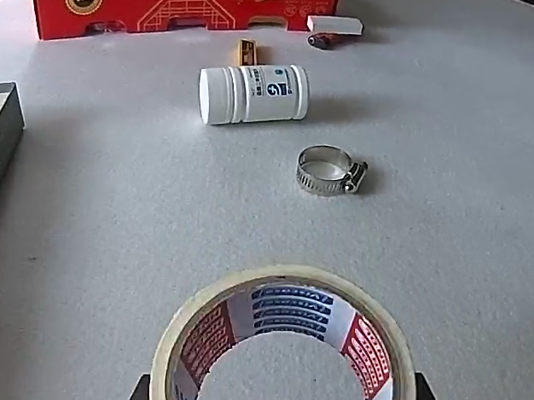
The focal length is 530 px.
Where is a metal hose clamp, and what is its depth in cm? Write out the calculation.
Pixel: (330, 171)
Opposite edges: (297, 166), (365, 176)
Size in pixels = √((365 - 297)² + (176 - 166)²) = 69 px
Actual size ≈ 4.3 cm
Distance from the camera = focal length · actual size / size in pixels = 530 · 4.3 / 69 = 33.0 cm
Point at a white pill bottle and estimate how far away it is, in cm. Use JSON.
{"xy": [253, 94], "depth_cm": 32.6}
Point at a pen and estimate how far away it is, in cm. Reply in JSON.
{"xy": [321, 42], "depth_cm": 44.7}
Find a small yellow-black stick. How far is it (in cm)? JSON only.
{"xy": [247, 51], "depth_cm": 41.6}
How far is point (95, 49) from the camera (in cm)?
41.9
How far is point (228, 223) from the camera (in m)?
0.282
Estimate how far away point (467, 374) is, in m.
0.230
